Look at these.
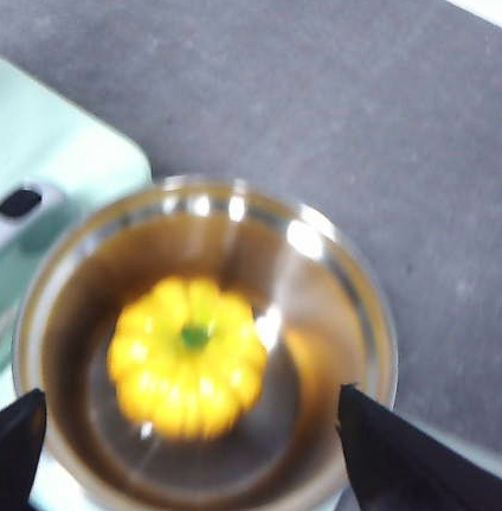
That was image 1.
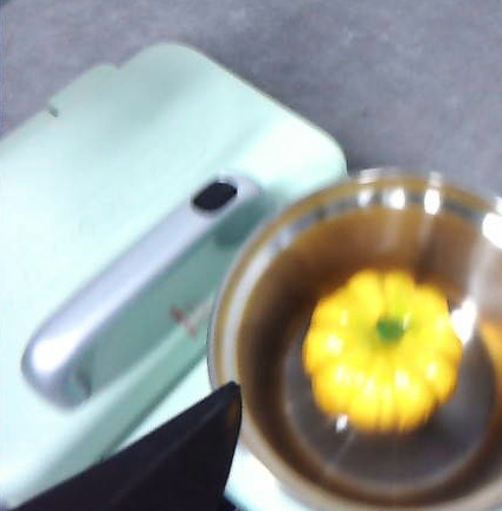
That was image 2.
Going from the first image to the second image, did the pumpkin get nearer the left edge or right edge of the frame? right edge
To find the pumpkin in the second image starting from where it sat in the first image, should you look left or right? right
